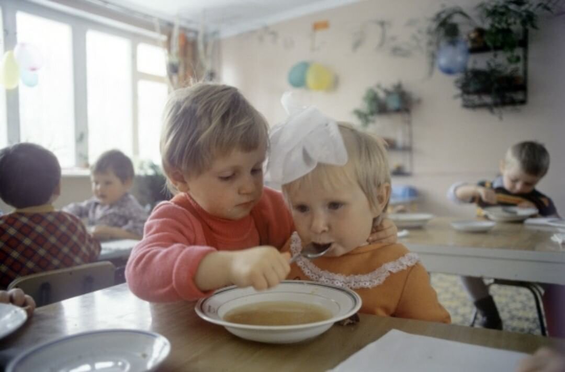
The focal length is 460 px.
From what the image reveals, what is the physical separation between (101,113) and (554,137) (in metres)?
4.80

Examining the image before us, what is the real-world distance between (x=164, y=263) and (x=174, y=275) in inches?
2.0

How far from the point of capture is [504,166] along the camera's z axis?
2840 mm

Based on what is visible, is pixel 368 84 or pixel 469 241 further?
pixel 368 84

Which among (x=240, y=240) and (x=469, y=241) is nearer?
(x=240, y=240)

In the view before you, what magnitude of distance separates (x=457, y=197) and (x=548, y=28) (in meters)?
2.65

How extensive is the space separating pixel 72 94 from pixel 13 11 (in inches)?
38.1

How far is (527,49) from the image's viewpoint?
448cm

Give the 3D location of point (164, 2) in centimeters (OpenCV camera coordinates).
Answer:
(-140, -217, 547)

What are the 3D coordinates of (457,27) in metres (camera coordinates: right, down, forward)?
(1.79, -1.62, 4.75)

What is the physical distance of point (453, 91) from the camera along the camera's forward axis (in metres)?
4.93

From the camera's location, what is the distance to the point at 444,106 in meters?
5.01

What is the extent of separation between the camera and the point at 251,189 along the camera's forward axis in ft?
3.30

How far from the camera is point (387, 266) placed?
0.95m

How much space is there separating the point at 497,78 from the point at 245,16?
10.8ft

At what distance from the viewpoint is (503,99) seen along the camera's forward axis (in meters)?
4.57

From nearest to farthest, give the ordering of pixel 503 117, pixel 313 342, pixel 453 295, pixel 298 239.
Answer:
pixel 313 342 → pixel 298 239 → pixel 453 295 → pixel 503 117

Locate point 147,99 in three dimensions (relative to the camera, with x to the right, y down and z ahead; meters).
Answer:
(-1.74, -1.12, 5.97)

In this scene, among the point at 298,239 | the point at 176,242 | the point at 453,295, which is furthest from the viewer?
the point at 453,295

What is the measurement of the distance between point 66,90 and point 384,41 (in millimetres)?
3545

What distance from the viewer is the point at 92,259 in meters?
1.94

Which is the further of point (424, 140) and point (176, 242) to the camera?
point (424, 140)

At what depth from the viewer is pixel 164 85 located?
20.4 ft
